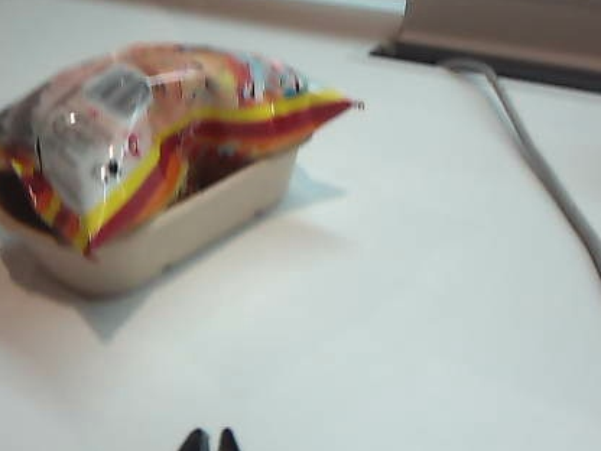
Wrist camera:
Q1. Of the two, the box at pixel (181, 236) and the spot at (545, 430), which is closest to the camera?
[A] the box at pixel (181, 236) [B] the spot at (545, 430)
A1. [B]

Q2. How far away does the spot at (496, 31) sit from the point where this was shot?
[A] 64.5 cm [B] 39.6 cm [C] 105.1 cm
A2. [A]

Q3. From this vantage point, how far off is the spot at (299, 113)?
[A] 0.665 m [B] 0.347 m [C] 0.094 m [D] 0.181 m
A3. [B]

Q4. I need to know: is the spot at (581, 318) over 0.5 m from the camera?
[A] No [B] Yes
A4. [A]

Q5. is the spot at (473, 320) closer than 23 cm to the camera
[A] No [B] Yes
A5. [A]

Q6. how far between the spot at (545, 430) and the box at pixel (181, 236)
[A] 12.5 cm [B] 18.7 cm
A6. [B]

